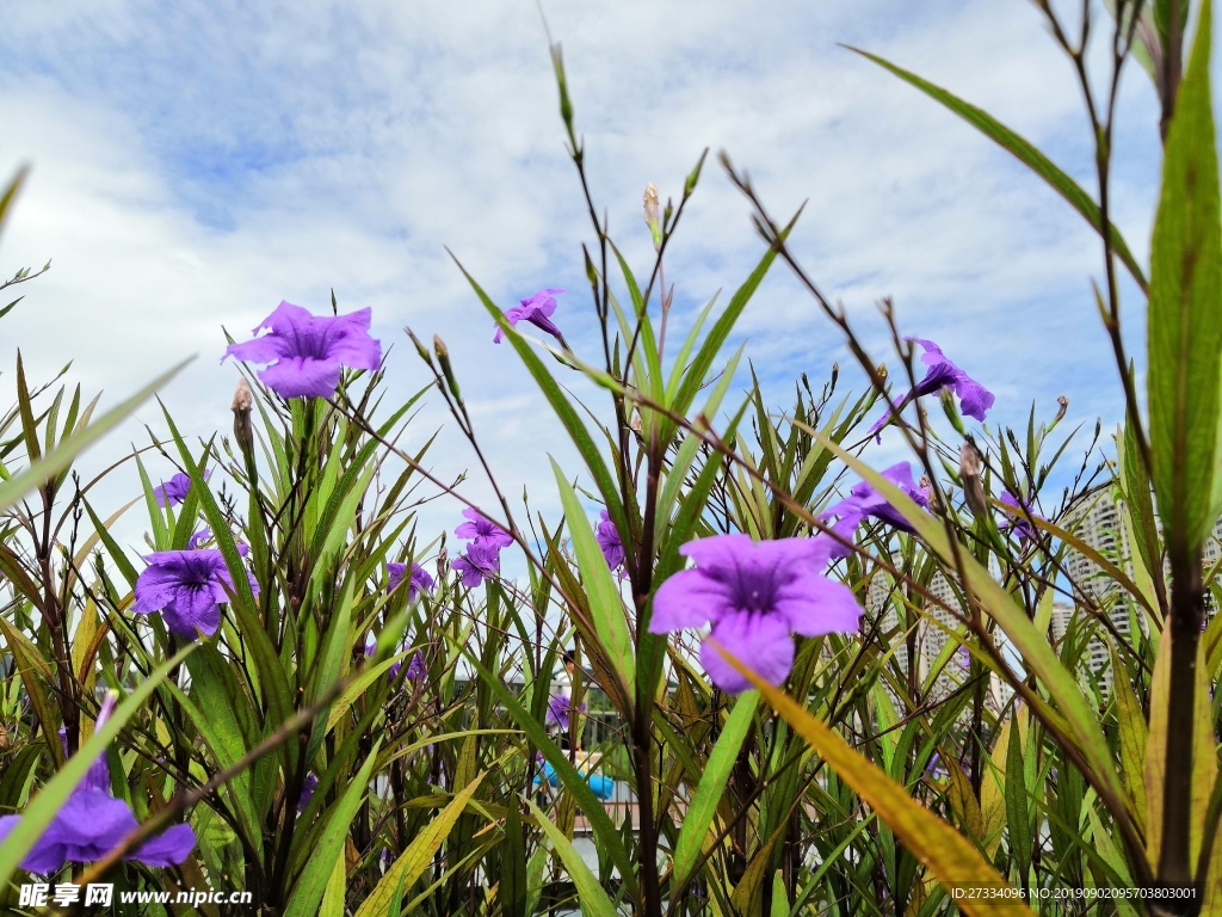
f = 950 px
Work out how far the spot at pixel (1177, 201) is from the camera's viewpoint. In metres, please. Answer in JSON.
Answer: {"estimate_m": 0.181}
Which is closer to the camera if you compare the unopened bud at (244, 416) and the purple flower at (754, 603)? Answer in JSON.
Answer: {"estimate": "purple flower"}
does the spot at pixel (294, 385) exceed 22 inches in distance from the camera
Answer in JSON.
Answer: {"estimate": false}
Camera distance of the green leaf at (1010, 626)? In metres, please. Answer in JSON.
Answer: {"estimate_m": 0.210}
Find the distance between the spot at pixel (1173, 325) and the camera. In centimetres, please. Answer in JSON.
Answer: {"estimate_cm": 18.7}
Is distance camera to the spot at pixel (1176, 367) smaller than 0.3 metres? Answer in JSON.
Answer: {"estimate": true}
